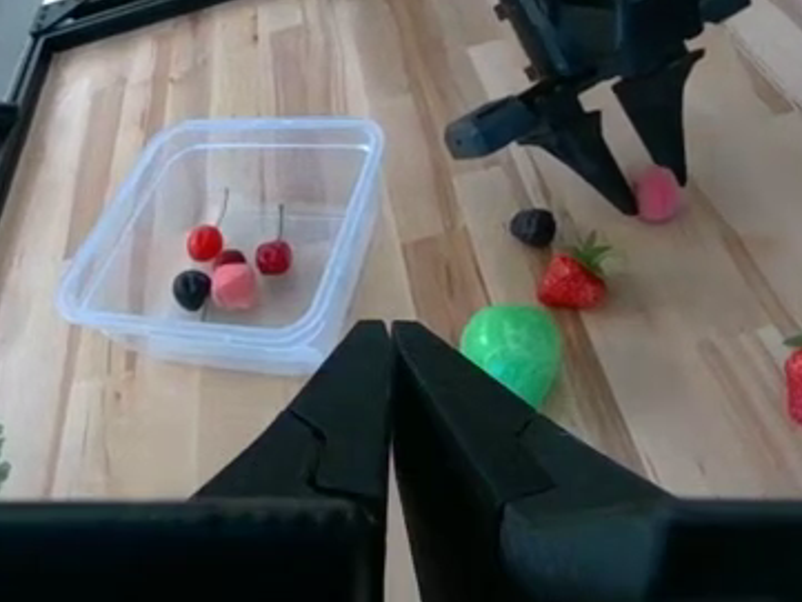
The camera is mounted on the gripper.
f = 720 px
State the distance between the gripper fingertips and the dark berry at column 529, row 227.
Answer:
The gap between the jaw tips and the dark berry at column 529, row 227 is about 33.9 centimeters.
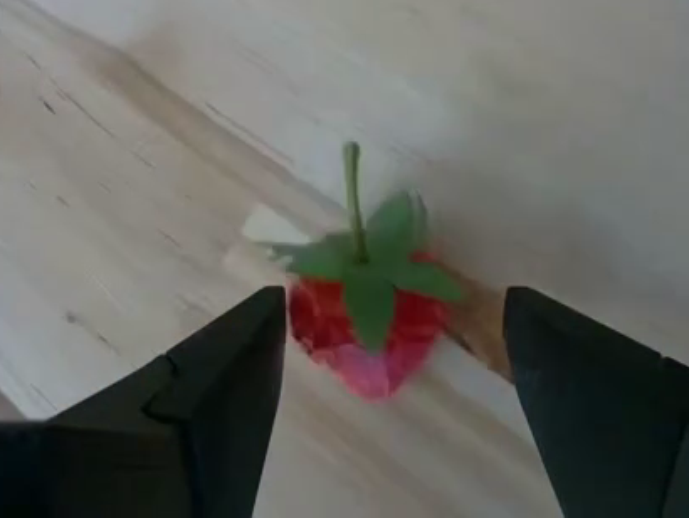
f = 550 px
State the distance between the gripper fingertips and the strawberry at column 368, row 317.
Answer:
The gap between the jaw tips and the strawberry at column 368, row 317 is about 1.0 centimeters.
